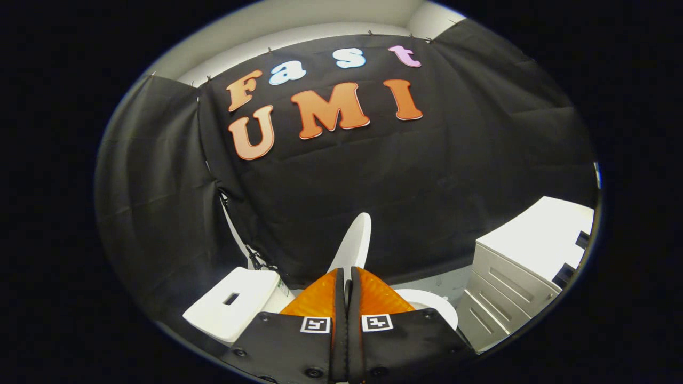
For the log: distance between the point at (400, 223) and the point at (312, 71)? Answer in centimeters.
120.0 centimeters

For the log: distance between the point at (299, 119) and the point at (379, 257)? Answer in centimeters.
108.6 centimeters

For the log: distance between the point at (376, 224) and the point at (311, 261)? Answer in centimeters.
55.9 centimeters

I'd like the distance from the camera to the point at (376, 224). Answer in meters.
1.019 meters

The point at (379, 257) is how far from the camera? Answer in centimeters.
109.5 centimeters

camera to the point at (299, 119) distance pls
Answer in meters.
0.840 meters

